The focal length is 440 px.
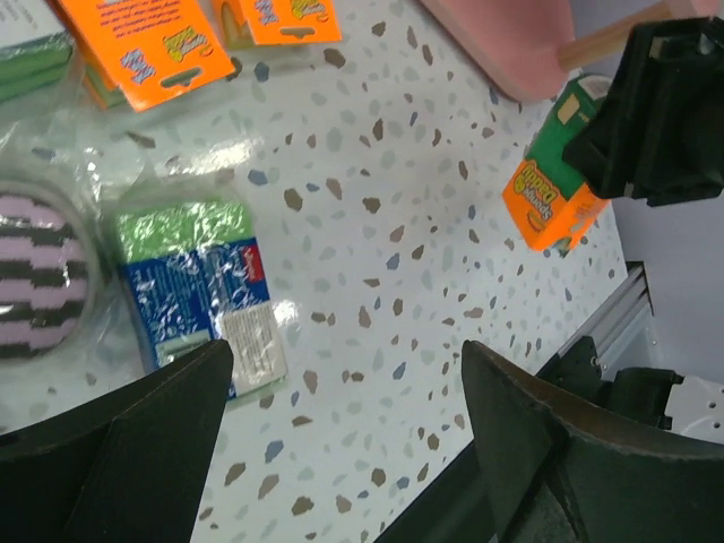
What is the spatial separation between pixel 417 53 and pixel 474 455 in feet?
1.371

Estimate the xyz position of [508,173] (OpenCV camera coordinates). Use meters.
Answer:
(0.162, -0.118, 0.511)

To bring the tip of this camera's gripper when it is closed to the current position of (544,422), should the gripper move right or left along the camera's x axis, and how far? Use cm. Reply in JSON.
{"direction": "right", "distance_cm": 4.1}

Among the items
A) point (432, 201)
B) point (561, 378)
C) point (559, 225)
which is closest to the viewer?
point (559, 225)

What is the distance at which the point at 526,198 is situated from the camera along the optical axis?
37.5 cm

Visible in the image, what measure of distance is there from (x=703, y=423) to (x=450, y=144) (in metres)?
0.352

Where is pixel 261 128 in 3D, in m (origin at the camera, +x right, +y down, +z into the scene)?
(-0.082, -0.112, 0.335)

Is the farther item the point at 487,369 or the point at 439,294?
the point at 439,294

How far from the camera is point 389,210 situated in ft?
1.339

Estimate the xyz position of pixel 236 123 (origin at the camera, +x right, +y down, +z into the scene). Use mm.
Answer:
(-97, -111, 323)

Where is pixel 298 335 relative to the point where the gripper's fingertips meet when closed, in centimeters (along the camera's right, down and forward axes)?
(-4.9, 2.4, 20.5)

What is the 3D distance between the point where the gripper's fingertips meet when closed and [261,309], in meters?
0.132

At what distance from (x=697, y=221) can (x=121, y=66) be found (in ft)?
2.346

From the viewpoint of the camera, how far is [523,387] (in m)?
0.099

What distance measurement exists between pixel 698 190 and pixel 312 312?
0.276m

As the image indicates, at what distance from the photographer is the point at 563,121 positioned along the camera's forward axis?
337 millimetres

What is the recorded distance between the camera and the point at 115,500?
7.9 centimetres

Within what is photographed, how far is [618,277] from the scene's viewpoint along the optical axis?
2.198 ft

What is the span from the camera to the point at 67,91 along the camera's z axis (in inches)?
10.22

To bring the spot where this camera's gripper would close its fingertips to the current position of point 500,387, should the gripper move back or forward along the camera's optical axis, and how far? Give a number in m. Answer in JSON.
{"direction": "back", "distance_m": 0.042}

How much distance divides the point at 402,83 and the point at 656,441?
1.333 feet

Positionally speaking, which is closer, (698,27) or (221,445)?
(698,27)

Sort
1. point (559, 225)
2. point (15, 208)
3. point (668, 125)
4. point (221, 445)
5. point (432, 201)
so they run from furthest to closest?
point (432, 201), point (559, 225), point (221, 445), point (668, 125), point (15, 208)

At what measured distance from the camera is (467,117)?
47.0cm

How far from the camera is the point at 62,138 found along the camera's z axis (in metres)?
0.261

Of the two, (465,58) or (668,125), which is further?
(465,58)
